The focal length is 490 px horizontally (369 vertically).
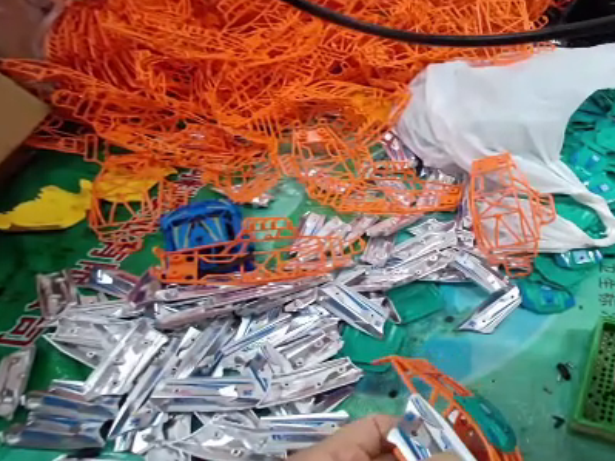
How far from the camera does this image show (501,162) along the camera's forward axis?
0.372 m

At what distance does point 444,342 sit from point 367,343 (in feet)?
0.173

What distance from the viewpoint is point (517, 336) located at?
1.080ft

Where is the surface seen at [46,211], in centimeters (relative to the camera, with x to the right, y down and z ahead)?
(-20.6, -2.4, 53.6)

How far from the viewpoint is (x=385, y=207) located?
0.439 m

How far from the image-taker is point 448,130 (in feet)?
1.363

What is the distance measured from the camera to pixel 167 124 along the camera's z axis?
1.835 ft

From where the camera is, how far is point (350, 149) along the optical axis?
0.518 metres

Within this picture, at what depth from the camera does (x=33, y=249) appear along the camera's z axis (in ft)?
1.678

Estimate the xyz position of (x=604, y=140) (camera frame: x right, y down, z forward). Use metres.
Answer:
(0.281, -0.118, 0.418)

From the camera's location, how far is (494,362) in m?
0.320

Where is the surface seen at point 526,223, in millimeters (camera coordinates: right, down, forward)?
(161, -6, 350)

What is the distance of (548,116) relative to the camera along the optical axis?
36.3cm
